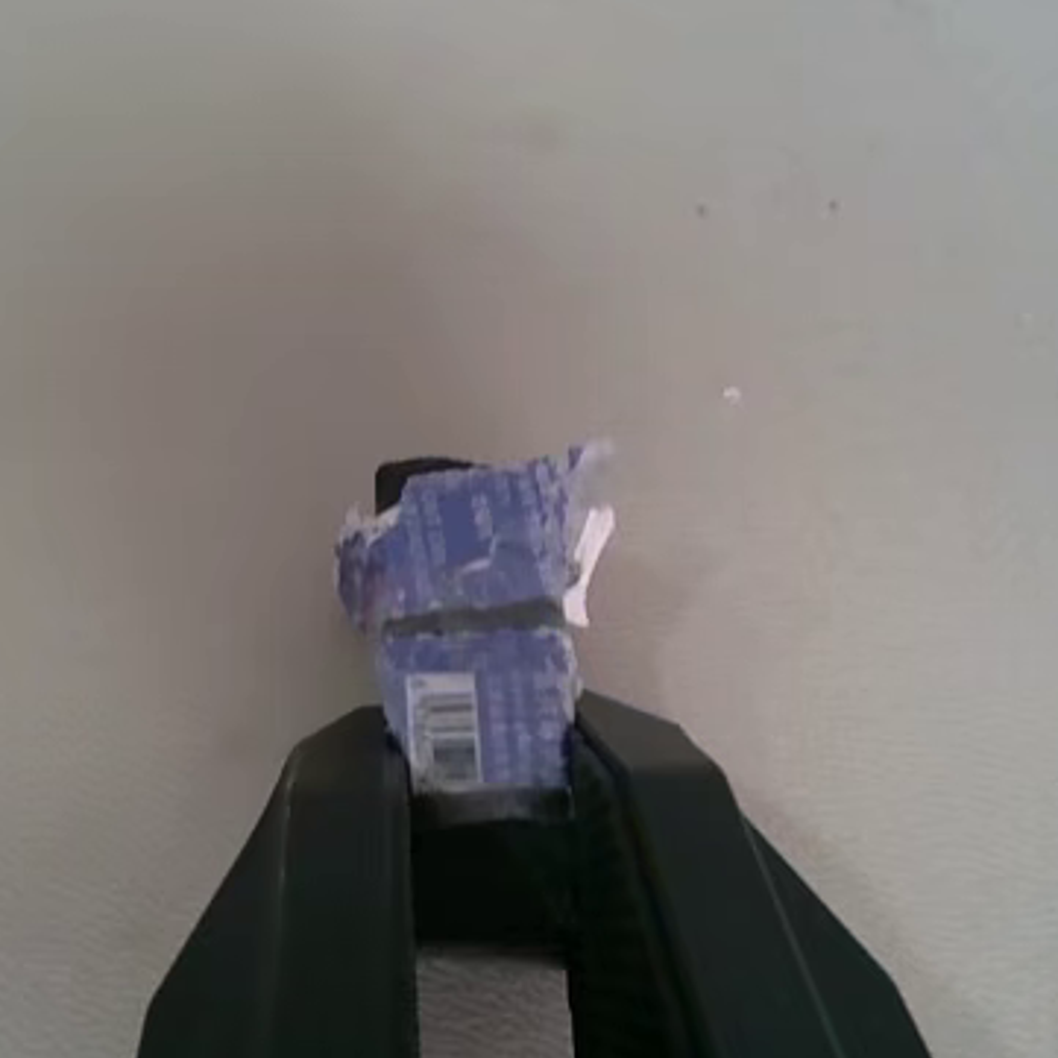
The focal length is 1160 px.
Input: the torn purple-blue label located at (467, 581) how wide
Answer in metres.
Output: roughly 0.019 metres
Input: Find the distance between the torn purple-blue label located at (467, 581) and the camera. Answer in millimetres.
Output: roughly 93 millimetres
